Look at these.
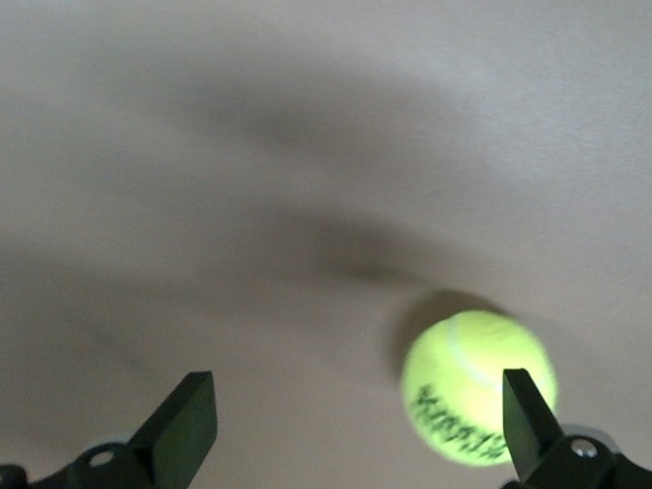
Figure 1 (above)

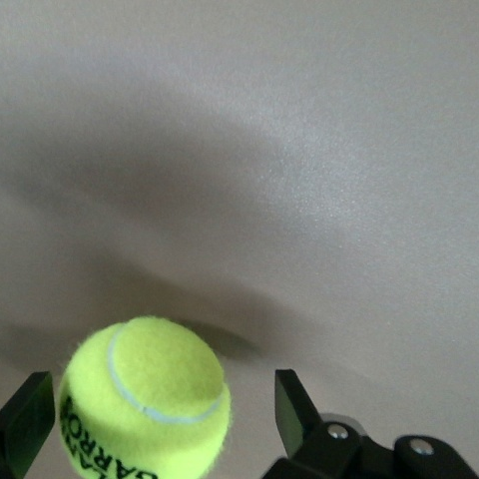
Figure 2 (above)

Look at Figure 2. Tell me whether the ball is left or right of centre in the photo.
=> left
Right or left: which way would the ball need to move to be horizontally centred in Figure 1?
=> left
